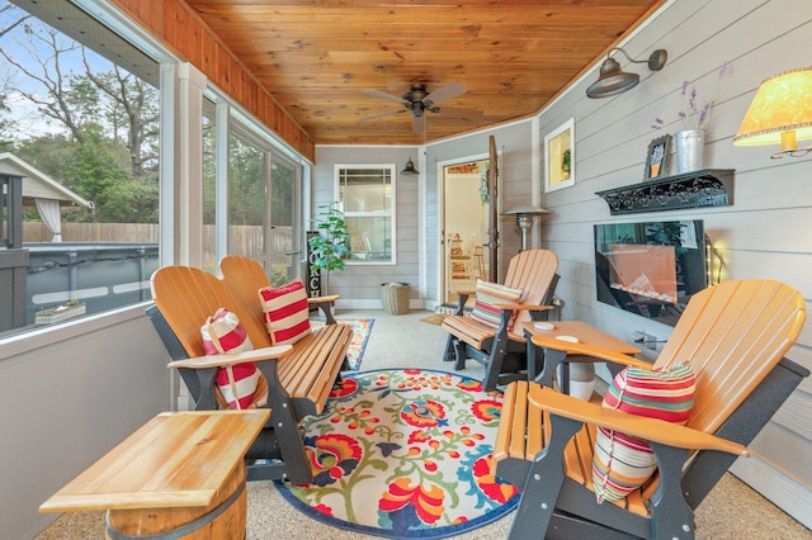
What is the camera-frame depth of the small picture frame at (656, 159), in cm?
228.1
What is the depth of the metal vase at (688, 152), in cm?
199.7
